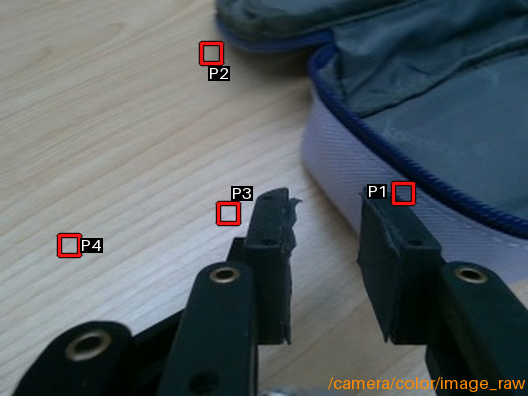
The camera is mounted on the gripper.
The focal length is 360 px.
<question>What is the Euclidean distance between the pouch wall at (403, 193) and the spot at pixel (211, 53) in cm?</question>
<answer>About 15.4 cm.</answer>
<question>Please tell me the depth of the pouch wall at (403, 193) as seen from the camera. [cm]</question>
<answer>About 8.9 cm.</answer>
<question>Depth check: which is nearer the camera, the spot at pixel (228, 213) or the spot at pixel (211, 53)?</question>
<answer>The spot at pixel (228, 213).</answer>
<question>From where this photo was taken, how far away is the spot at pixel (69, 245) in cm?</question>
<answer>About 14.7 cm.</answer>
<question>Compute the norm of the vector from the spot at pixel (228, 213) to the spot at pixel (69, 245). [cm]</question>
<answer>About 6.3 cm.</answer>
